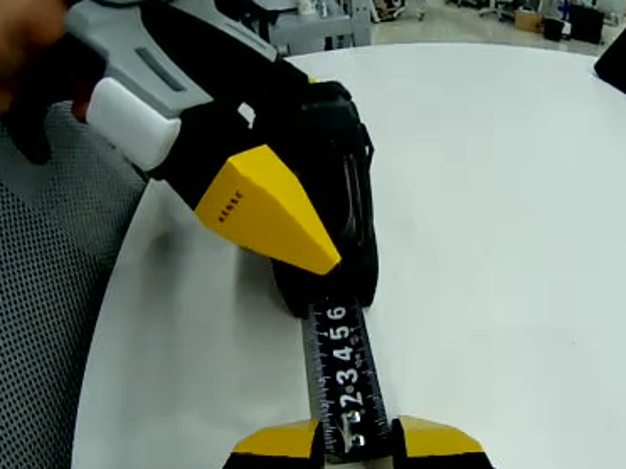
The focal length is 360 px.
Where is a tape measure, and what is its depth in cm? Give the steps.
Position in the image: (342, 374)
Edges: (313, 387), (375, 373)
Apparent span = √((375 − 313)² + (387 − 373)²) = 64 px
True span ≈ 2.3 cm
Distance = focal length × true span / apparent span = 360 × 2.3 / 64 = 12.9 cm
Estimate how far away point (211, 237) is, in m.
0.203
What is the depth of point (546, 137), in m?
0.257
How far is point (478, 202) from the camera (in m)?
0.204
